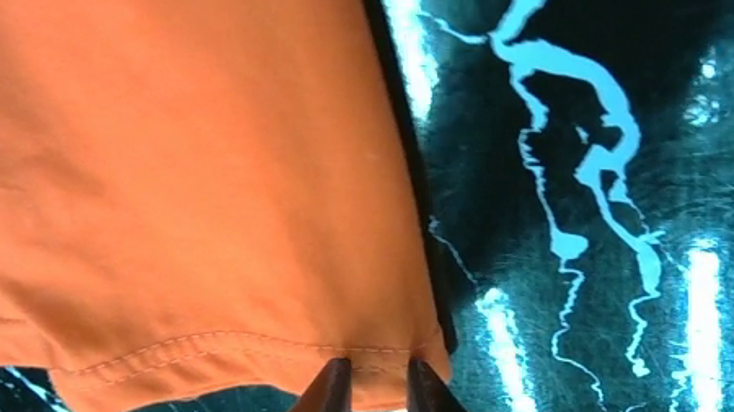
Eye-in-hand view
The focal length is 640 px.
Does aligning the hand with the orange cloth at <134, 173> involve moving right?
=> nope
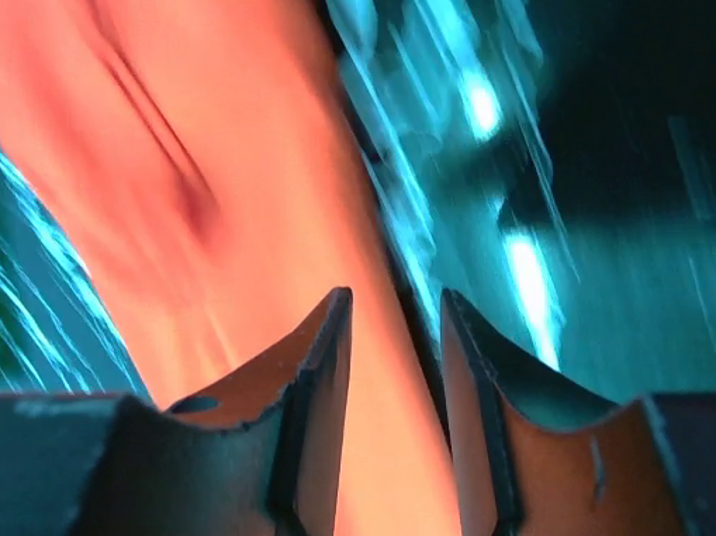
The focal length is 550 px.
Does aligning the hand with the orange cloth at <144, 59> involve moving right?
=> nope
